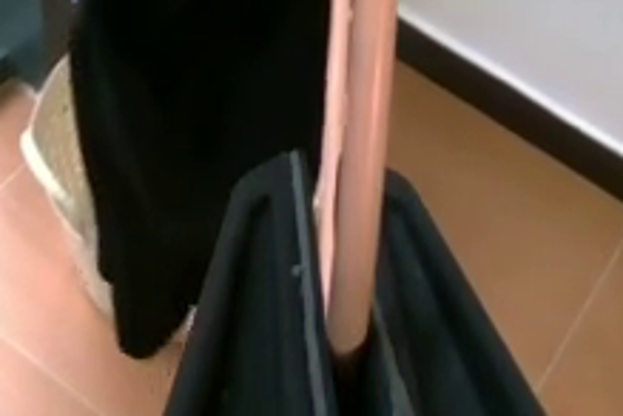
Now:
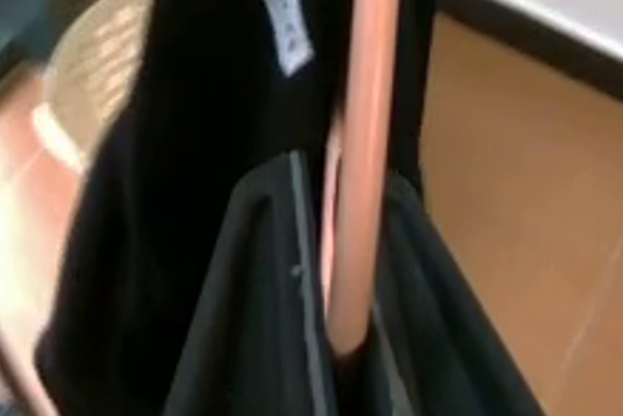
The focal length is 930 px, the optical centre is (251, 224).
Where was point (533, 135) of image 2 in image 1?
[503, 204]
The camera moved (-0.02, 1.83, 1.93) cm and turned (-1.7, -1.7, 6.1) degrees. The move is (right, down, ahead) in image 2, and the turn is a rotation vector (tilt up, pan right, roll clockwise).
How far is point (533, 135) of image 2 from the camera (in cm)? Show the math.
Same point in image 1: (503, 204)
Lens distortion: small
Corrected for the turn = (503, 204) rotated by (1.7, 1.7, -6.1) degrees = (528, 148)
Disparity in y = 148 - 135 = 13 px
Pixels from centre = 148 - 224 = -76 px
Depth = (focal length * move down - pixels from centre * move ahead) / disparity = (930 * 1.83 - (-76) * 1.93) / 13 = (1701.9 - (-146.68)) / 13 = 1848.58 / 13 = 142.2 cm
